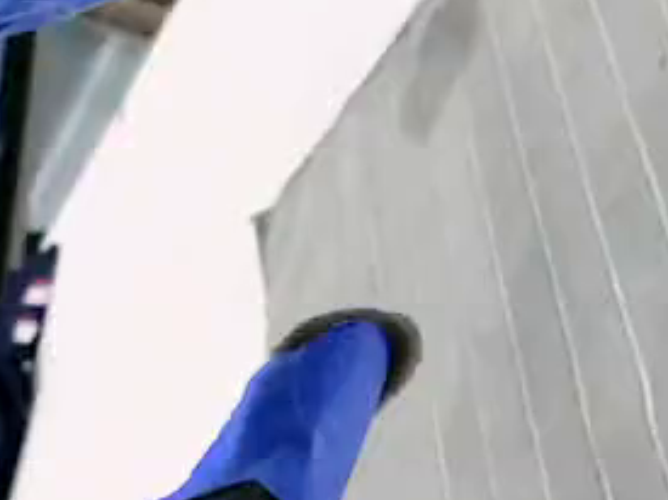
<question>Tell which is farther away: the towel near x=618, y=324 or the surface at x=470, y=394.</question>
<answer>The surface at x=470, y=394</answer>
<question>how far between the towel near x=618, y=324 and the surface at x=341, y=270</question>
<answer>15.8 centimetres</answer>
<question>Need depth of the surface at x=348, y=154 from the camera.</question>
<answer>44.6 centimetres</answer>
<question>Depth estimate for the surface at x=506, y=61, please.</question>
<answer>36.2 centimetres</answer>
<question>what is distance of the surface at x=530, y=280 to the camera</question>
<answer>32.3 centimetres</answer>
<question>So how far away from us is the surface at x=341, y=270 in this picture?</question>
<answer>42.7 centimetres</answer>
<question>How far does the camera sit from the surface at x=409, y=214?</question>
<answer>39.3 centimetres</answer>
